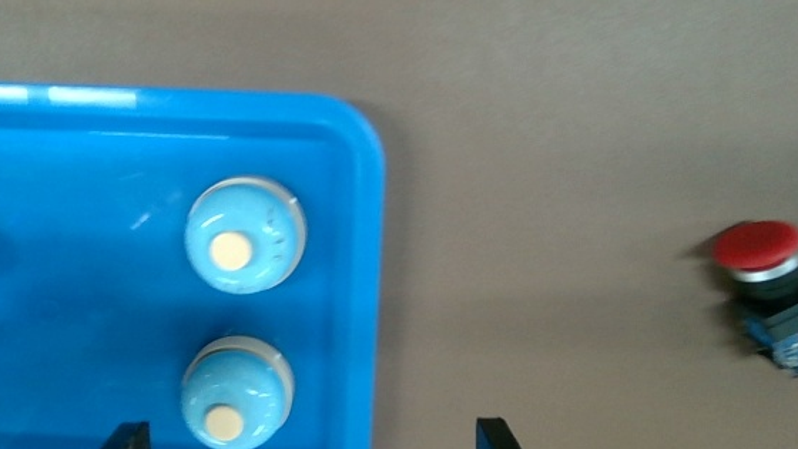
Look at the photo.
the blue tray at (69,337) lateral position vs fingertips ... 0.156 meters to the left
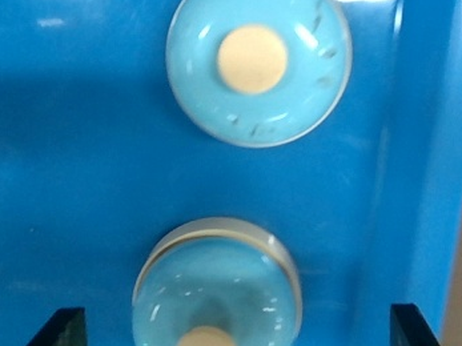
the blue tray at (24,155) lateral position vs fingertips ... 0.084 meters to the left
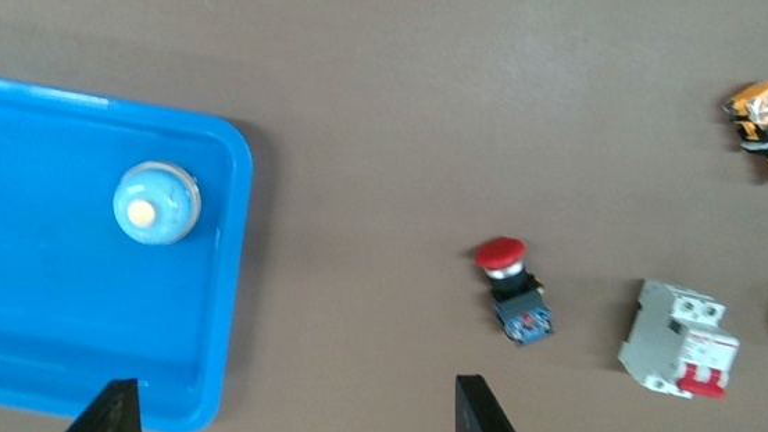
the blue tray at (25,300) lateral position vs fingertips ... 0.247 meters to the left
